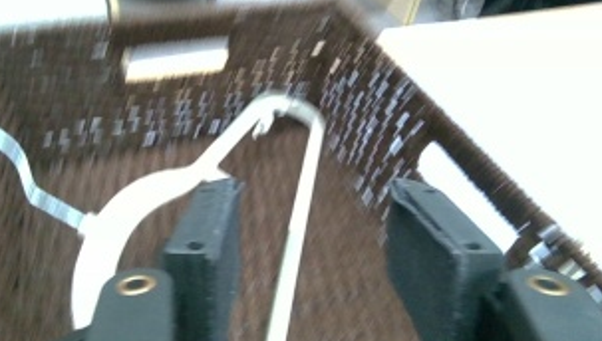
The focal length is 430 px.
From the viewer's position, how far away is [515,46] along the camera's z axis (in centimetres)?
57.8

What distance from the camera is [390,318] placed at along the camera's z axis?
283 millimetres

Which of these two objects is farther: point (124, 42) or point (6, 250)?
point (124, 42)

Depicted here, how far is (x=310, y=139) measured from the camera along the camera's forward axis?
0.388 meters

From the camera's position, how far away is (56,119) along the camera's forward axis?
1.017 ft

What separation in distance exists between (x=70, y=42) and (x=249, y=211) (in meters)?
0.170

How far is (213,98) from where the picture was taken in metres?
0.358

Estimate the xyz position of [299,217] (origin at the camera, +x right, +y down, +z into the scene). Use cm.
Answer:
(-0.2, 3.6, 32.9)

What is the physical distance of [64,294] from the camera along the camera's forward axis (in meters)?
0.261

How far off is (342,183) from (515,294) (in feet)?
0.971

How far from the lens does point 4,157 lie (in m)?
0.266

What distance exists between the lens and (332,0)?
0.342 meters

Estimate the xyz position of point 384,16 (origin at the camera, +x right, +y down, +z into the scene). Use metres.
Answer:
(0.356, -0.666, 1.925)

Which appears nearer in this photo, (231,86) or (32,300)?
(32,300)

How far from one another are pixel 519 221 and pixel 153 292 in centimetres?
19.7

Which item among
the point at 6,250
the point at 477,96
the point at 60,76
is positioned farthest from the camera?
the point at 477,96

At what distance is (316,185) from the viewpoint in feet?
1.166

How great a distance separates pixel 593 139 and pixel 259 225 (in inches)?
14.18

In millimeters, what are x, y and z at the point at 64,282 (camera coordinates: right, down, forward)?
(-155, 73, 267)

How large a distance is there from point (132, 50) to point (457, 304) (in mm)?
291

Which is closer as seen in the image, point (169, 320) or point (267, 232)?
point (169, 320)

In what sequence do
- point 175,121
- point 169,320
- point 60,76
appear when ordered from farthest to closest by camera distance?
point 175,121, point 60,76, point 169,320

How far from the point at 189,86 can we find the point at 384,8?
1799 mm
